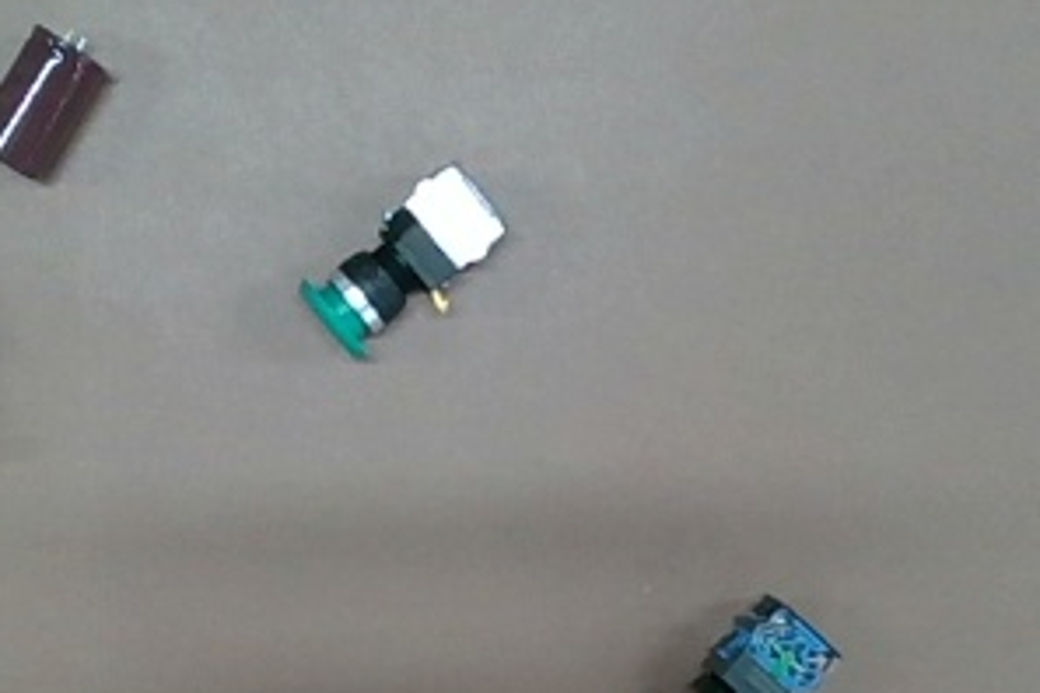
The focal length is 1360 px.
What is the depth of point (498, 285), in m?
0.54
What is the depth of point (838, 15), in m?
0.53
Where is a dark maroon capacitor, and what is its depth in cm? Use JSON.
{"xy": [54, 78], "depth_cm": 50.8}
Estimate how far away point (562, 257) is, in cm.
54.2
